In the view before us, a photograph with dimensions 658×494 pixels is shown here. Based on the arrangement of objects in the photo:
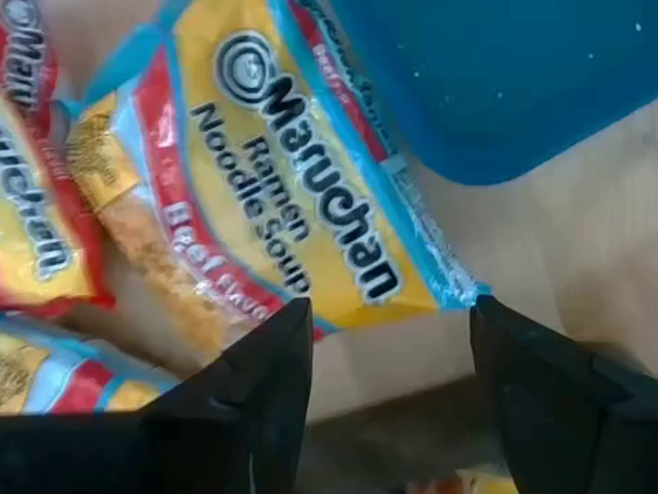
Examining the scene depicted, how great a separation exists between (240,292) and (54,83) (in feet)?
0.334

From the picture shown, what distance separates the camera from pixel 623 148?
0.509ft

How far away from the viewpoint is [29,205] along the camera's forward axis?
0.537ft

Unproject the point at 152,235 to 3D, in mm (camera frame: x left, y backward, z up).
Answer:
(60, -157, 4)

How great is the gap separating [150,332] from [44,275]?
0.199 ft

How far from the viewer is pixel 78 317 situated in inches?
8.74

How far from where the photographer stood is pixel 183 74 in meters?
0.143

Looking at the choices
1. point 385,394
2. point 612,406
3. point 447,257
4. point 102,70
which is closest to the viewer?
point 612,406

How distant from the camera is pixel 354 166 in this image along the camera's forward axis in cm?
14.2

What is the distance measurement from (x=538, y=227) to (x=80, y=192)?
0.172m

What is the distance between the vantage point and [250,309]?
15.5 cm

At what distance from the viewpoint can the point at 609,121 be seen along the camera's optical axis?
15.2 cm

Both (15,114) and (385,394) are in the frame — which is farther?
(385,394)

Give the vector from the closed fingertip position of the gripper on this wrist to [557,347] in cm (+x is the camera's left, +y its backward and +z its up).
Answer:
(-2.3, 3.2, 0.1)

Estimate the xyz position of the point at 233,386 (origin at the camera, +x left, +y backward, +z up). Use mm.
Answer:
(14, -65, -20)

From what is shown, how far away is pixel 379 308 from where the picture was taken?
0.144 metres

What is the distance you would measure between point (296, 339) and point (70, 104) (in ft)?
0.458

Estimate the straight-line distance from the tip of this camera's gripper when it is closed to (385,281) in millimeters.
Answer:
34

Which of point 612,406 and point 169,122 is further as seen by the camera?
point 169,122

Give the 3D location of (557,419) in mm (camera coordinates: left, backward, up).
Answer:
(-36, -68, -27)

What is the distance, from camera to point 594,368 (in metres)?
0.068

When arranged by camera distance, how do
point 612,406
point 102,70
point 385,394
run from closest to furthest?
point 612,406, point 102,70, point 385,394

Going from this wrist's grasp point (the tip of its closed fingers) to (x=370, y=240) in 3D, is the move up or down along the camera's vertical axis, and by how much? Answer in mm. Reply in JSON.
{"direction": "up", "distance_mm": 21}

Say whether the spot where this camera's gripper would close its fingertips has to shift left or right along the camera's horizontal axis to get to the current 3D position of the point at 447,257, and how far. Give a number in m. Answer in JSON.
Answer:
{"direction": "right", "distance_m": 0.021}

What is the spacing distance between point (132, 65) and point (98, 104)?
0.065 feet
